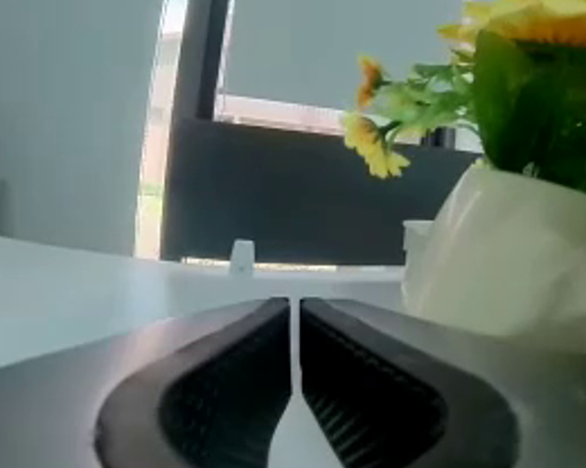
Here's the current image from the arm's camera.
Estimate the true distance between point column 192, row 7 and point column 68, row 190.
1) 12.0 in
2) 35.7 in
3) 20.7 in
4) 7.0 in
3
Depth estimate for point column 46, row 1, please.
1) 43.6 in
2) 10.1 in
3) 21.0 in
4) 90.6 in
3
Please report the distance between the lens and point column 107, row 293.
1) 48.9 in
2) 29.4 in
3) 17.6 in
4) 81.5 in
3
